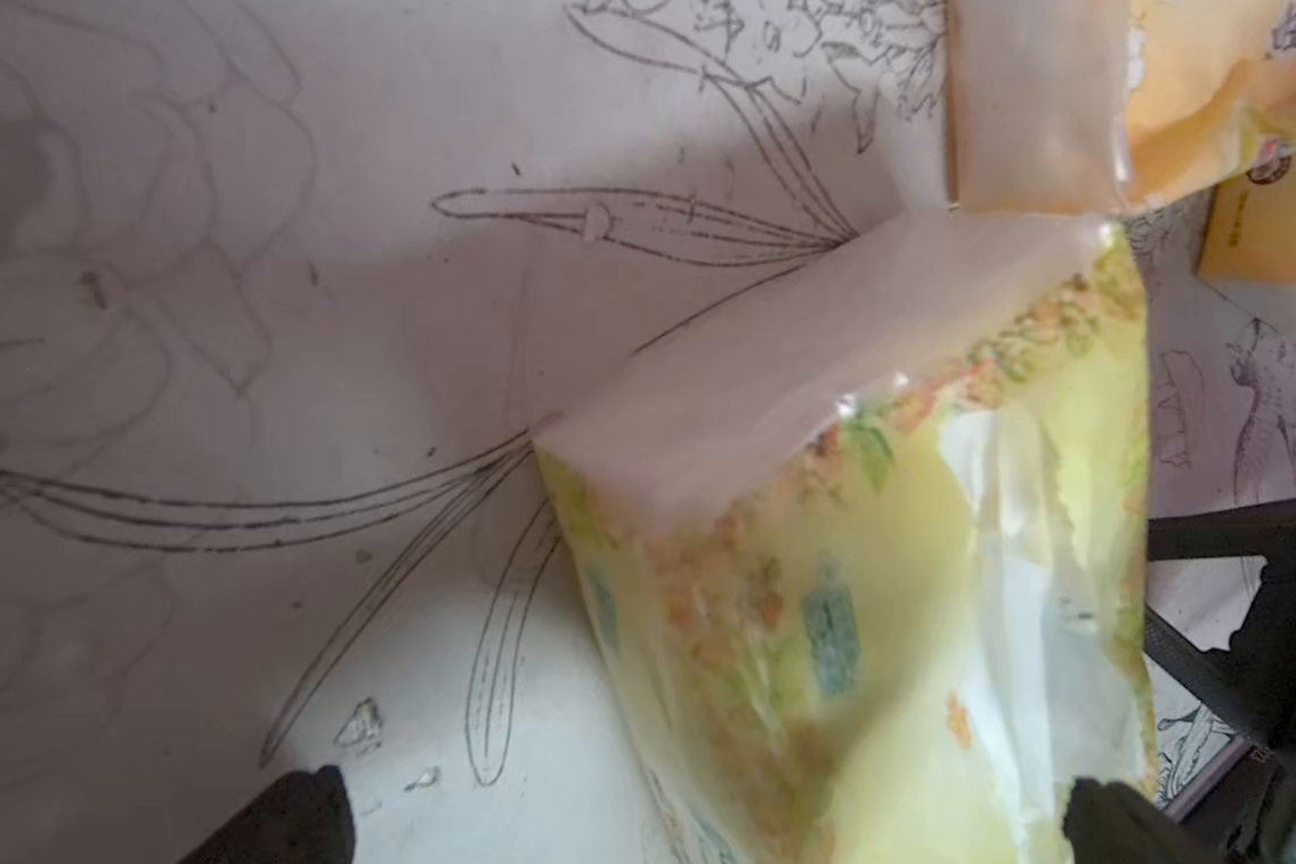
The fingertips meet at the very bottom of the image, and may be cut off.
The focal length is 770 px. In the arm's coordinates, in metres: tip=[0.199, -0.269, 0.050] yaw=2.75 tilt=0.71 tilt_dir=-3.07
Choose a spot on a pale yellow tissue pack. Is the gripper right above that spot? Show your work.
Pale yellow tissue pack: at (849, 487)
Spot straight below the gripper: (702, 810)
Error right in the image ≈ 0.018 m
Error up in the image ≈ 0.038 m
Image right, in the arm's axes = (cos(yaw), sin(yaw)) = (cos(2.75), sin(2.75)) = (-0.924, 0.382)
Image up, in the arm's axes = (-sin(yaw), cos(yaw)) = (-0.382, -0.924)
Move = error right × image right + error up × image up = 0.018 × (-0.924, 0.382) + 0.038 × (-0.382, -0.924) = (-0.031, -0.028) m
Goal = tip + move = (0.199, -0.269) + (-0.031, -0.028) = (0.168, -0.297) m
Length of the move = √((-0.031)² + (-0.028)²) = 0.042 m
Lined up (within 0.02 m)? 0.042 ≥ 0.02, so no
